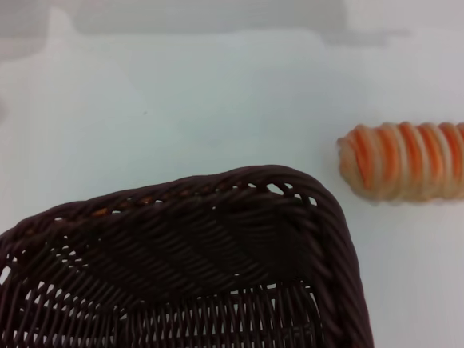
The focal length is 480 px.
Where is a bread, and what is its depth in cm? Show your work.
Pixel: (409, 160)
Endpoints: (405, 122), (405, 202)
Apparent size = 202 − 122 = 80 px
Physical size ≈ 6.4 cm
Distance from the camera = focal length × physical size / apparent size = 480 × 6.4 / 80 = 38.4 cm
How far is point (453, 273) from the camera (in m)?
0.369
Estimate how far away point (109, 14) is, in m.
0.460
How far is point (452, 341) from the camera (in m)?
0.344
